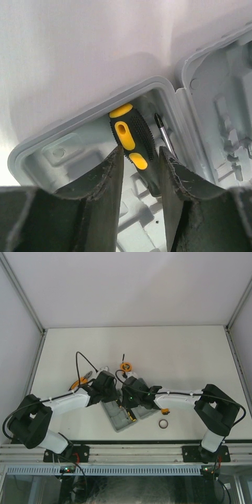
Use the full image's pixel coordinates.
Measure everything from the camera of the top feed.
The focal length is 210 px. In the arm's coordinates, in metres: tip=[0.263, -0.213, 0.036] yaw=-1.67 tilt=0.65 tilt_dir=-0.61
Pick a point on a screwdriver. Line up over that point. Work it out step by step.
Screwdriver: at (132, 137)
Spot straight below the gripper: (140, 151)
Offset right in the picture ≈ -0.006 m
Offset up in the picture ≈ 0.012 m
Picture right, in the arm's axes = (cos(yaw), sin(yaw)) = (cos(-1.67), sin(-1.67)) = (-0.099, -0.995)
Picture up, in the arm's axes = (-sin(yaw), cos(yaw)) = (0.995, -0.099)
Move = offset right * picture right + offset up * picture up = -0.006 * (-0.099, -0.995) + 0.012 * (0.995, -0.099) = (0.013, 0.005) m
Goal = tip + move = (0.263, -0.213) + (0.013, 0.005) = (0.276, -0.208) m
Distance to move = sqrt(0.013^2 + 0.005^2) = 0.014 m
Lined up before the move (within 0.02 m)? 0.014 < 0.02, so yes
